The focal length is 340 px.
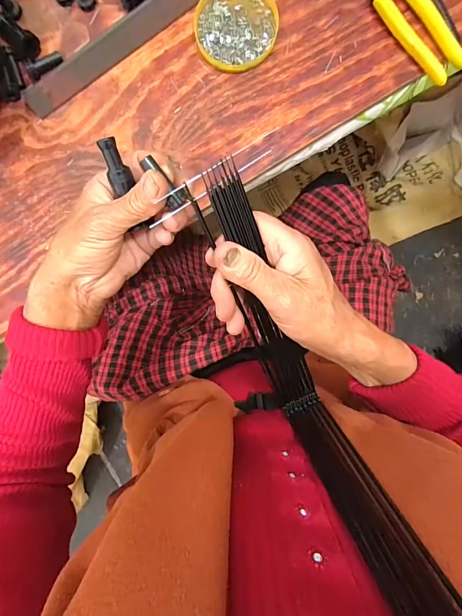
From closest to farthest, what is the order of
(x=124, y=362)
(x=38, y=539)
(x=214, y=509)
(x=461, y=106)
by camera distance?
(x=214, y=509) → (x=38, y=539) → (x=124, y=362) → (x=461, y=106)

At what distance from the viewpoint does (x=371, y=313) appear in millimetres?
510

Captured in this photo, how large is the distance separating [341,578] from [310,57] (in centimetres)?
42.5

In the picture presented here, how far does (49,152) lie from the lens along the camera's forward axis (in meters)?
0.357

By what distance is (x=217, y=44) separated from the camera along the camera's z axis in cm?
34.2

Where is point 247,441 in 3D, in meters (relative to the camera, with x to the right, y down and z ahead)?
(0.013, 0.104, 0.270)

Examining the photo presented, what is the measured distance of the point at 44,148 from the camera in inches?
14.07

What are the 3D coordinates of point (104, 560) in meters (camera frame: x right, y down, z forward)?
(-0.056, 0.112, 0.153)

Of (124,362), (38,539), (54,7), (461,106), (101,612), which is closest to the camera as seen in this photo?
(101,612)

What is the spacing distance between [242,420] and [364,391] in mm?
112

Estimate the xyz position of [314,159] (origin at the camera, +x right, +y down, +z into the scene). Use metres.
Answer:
(0.263, -0.468, 1.067)

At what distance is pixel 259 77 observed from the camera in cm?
34.7

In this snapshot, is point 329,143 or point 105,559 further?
point 329,143

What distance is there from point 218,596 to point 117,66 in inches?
17.36

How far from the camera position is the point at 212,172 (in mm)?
222

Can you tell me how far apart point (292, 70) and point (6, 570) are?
1.554 feet

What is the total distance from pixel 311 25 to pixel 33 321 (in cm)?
39.1

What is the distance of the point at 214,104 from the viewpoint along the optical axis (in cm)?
35.1

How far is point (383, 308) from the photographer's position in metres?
0.532

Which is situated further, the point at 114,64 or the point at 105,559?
the point at 114,64

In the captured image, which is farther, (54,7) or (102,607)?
(54,7)

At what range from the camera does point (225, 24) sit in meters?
0.342

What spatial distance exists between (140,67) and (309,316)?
0.320 m
